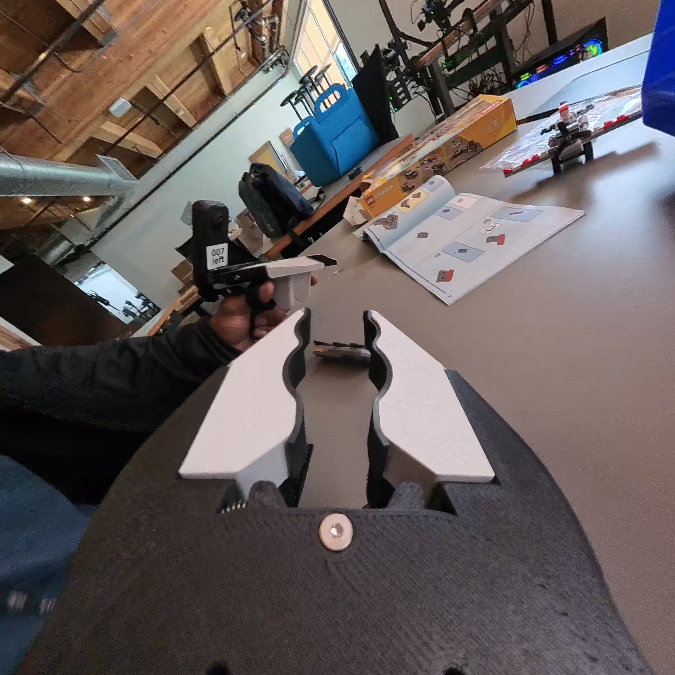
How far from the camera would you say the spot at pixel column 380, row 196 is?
about 536 mm
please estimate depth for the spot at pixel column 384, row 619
about 41 mm
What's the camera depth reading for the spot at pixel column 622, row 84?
about 342 mm
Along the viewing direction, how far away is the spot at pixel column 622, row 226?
about 198 mm
